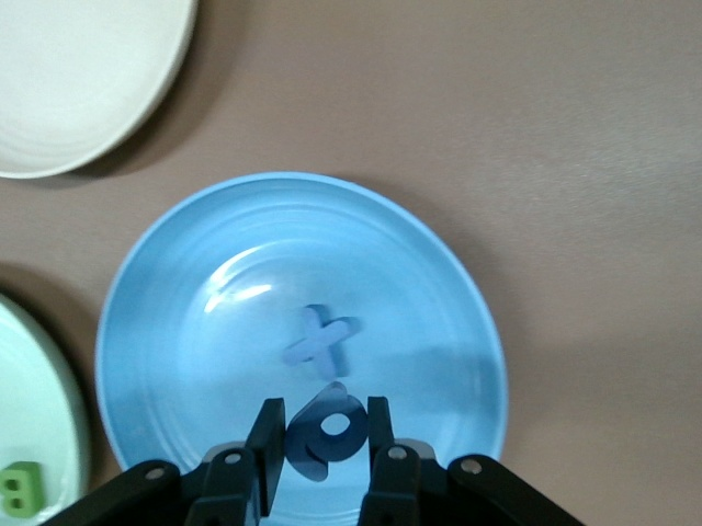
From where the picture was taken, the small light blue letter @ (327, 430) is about 152 mm away.
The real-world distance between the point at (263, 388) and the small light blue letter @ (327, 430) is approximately 72 mm.
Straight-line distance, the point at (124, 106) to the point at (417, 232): 168 mm.
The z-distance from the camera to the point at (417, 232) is 179 mm.
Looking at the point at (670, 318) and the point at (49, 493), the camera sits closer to the point at (670, 318).
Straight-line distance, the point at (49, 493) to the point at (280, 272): 205 mm.
